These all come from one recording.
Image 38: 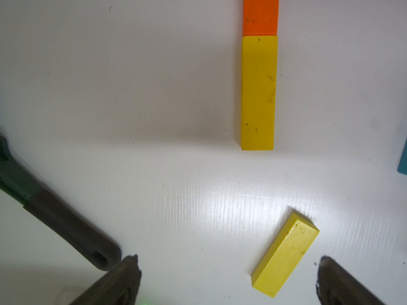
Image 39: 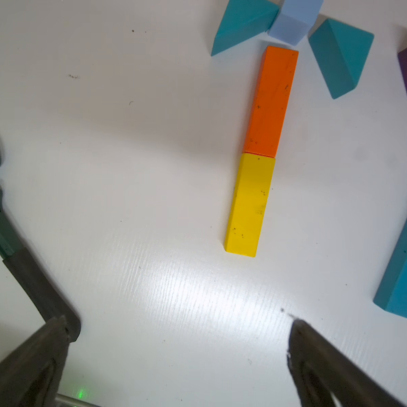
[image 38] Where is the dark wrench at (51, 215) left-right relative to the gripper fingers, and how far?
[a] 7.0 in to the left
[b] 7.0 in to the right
a
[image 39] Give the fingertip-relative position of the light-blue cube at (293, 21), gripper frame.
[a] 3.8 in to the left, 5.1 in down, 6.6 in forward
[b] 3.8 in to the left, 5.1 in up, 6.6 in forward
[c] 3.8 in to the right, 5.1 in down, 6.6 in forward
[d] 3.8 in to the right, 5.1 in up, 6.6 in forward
d
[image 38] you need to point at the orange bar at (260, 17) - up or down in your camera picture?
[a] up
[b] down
a
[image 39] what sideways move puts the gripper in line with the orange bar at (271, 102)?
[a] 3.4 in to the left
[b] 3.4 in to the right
b
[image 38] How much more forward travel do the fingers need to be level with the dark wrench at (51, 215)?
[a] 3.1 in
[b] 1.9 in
a
